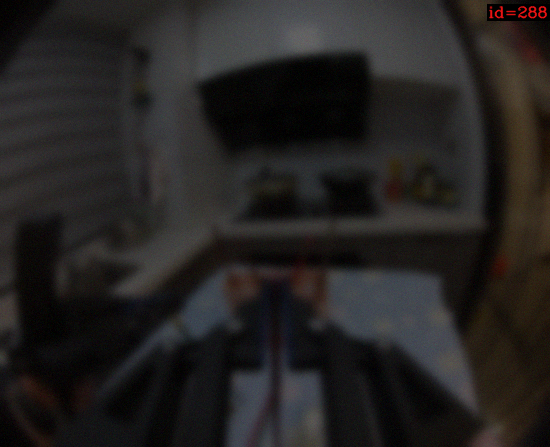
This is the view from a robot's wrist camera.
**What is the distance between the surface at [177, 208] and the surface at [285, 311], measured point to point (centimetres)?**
106.2 centimetres

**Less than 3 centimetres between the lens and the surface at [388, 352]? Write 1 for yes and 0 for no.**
0

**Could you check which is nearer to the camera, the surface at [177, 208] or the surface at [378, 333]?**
The surface at [378, 333]

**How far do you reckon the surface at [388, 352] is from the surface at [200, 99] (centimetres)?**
131.3 centimetres

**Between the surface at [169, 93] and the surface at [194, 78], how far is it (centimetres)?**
22.7 centimetres

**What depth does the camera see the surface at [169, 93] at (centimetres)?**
80.2 centimetres

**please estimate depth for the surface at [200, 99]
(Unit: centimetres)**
99.3 centimetres

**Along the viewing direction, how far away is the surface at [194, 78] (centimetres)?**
91.9 centimetres

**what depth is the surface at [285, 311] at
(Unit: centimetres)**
8.9 centimetres

